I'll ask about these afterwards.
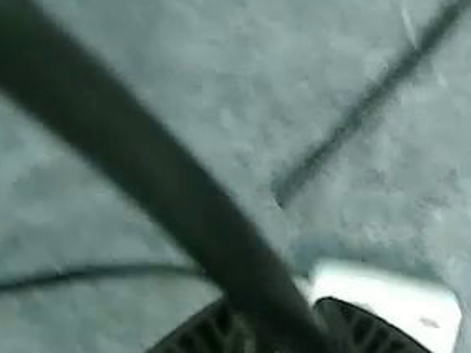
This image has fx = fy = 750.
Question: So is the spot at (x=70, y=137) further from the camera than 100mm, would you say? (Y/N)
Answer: N

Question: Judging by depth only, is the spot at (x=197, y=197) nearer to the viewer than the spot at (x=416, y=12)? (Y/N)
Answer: Y

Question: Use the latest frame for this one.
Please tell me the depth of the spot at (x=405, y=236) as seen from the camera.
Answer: About 248mm

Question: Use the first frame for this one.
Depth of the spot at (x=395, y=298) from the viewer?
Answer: About 233mm

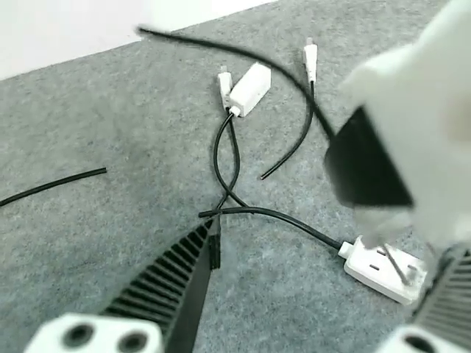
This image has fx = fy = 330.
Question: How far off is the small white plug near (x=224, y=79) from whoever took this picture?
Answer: About 345mm

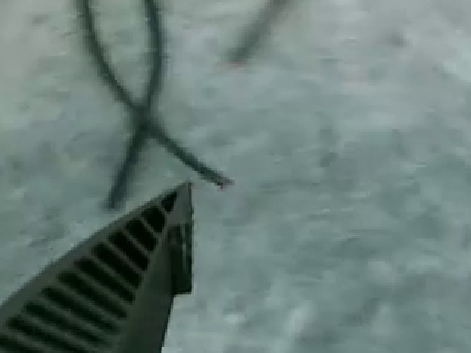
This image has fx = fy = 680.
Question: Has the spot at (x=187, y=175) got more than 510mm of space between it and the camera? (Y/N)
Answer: N

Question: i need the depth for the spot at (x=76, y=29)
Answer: About 221mm

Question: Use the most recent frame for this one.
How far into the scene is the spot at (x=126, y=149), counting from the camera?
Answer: About 215mm

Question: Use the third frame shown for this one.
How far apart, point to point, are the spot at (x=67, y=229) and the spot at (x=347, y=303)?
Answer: About 88mm

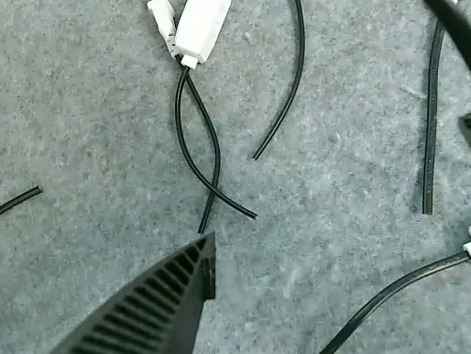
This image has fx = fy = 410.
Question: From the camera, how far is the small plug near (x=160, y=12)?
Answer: About 277mm

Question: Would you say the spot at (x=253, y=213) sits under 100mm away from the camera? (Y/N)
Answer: N

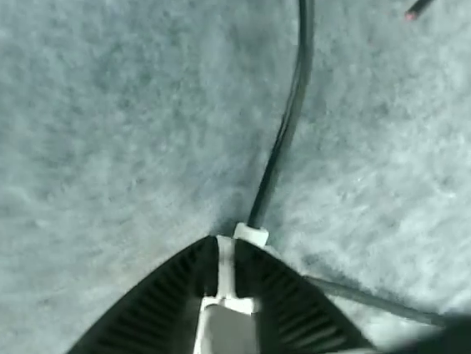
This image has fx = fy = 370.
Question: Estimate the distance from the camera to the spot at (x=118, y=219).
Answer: About 130mm

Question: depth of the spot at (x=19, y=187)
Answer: About 123mm

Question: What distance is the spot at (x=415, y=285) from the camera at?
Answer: About 153mm

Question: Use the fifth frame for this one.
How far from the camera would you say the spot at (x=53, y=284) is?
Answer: About 133mm

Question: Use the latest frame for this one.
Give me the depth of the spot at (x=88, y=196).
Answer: About 127mm

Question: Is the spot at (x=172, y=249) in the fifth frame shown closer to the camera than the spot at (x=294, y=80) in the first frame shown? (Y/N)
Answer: Y

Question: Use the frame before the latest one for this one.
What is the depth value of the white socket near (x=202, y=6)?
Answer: About 261mm

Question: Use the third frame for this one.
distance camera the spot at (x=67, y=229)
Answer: About 216mm

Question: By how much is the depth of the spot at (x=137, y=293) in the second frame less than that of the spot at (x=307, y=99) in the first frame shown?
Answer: 161mm

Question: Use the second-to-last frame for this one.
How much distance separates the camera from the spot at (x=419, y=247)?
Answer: About 237mm

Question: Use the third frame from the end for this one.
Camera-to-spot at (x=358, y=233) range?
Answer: About 201mm

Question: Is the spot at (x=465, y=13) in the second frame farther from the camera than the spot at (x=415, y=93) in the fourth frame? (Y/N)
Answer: N

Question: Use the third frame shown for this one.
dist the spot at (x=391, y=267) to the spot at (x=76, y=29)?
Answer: About 124mm

